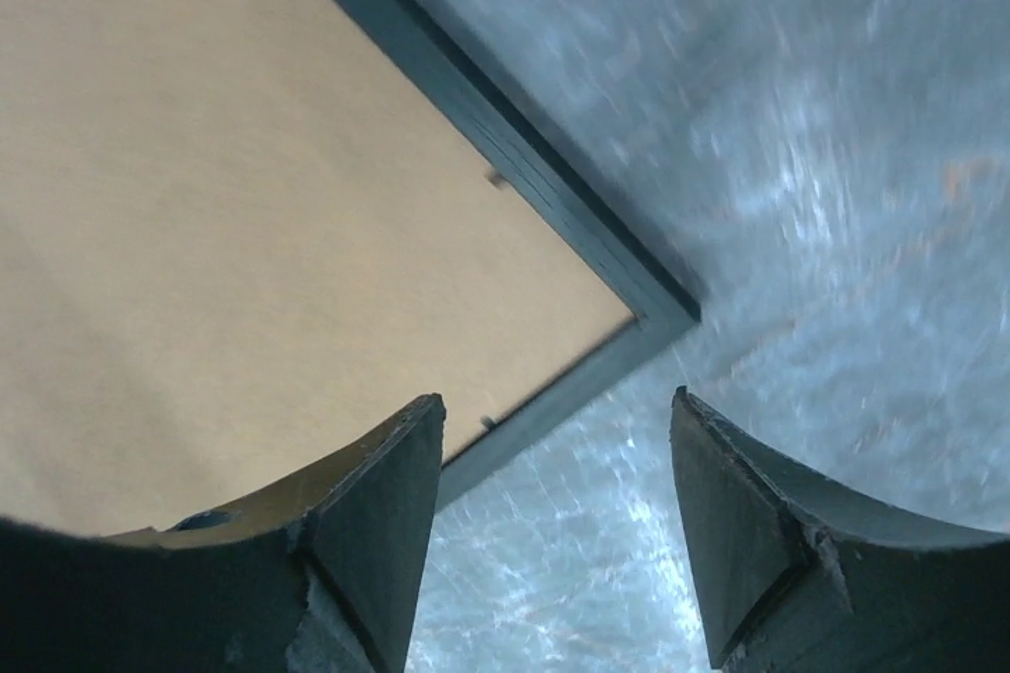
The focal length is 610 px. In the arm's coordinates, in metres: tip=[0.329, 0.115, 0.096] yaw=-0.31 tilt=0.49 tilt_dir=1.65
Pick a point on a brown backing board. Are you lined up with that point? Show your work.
Brown backing board: at (261, 265)
Going straight down, the gripper lands at: (602, 289)
Offset right in the image ≈ -0.142 m
Offset up in the image ≈ 0.001 m
Image right, in the arm's axes = (cos(yaw), sin(yaw)) = (cos(-0.31), sin(-0.31)) = (0.952, -0.305)
Image up, in the arm's axes = (-sin(yaw), cos(yaw)) = (0.305, 0.952)
Move = offset right * image right + offset up * image up = -0.142 * (0.952, -0.305) + 0.001 * (0.305, 0.952) = (-0.135, 0.044) m
Target = tip + move = (0.329, 0.115) + (-0.135, 0.044) = (0.194, 0.159) m
Distance to move = sqrt((-0.135)^2 + 0.044^2) = 0.142 m
Lined up (within 0.02 m)? 0.142 >= 0.02, so no
